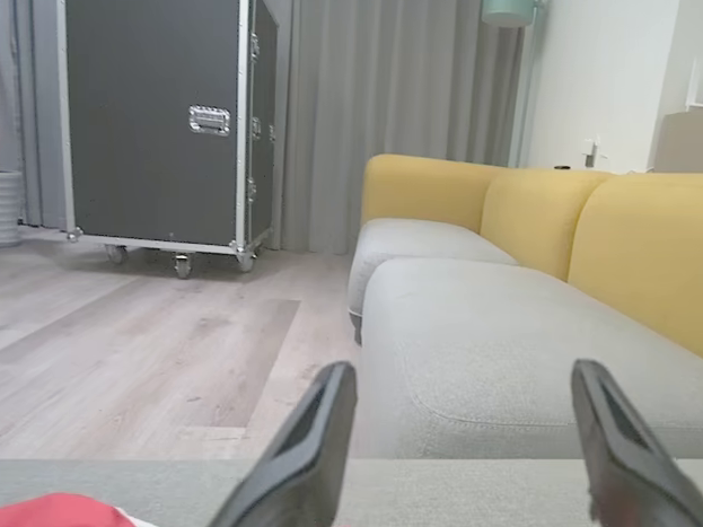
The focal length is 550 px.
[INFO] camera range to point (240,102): 98.3 inches
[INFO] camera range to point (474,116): 140.7 inches
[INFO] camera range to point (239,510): 2.8 inches
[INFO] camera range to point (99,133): 99.6 inches
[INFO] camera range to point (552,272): 66.9 inches
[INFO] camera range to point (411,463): 17.2 inches
